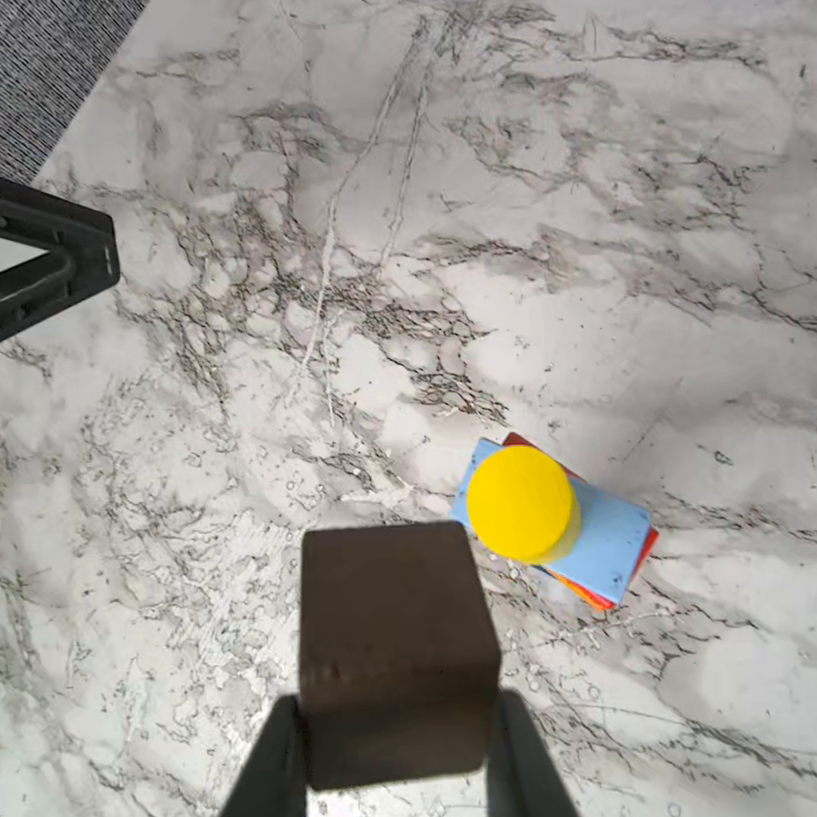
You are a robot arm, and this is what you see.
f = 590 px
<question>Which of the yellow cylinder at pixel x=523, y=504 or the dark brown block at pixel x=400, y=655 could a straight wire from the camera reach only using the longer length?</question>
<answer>The yellow cylinder</answer>
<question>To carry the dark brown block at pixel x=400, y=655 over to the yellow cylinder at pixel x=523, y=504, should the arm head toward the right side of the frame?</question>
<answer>Yes</answer>
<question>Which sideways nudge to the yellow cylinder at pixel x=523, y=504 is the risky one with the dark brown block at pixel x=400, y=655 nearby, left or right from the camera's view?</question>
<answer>Left</answer>
